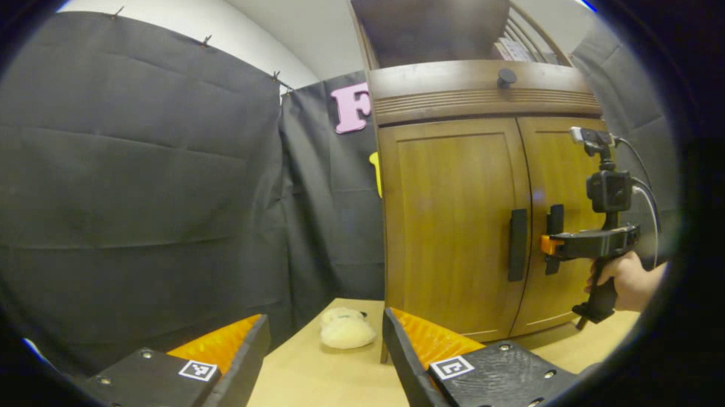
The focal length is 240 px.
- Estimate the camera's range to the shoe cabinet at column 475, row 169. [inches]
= 16.9
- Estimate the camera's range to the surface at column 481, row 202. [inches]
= 17.0
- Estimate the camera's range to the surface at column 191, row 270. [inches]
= 29.2
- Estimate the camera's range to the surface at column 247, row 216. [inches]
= 41.4
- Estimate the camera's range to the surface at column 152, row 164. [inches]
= 24.3
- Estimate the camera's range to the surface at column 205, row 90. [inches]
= 32.7
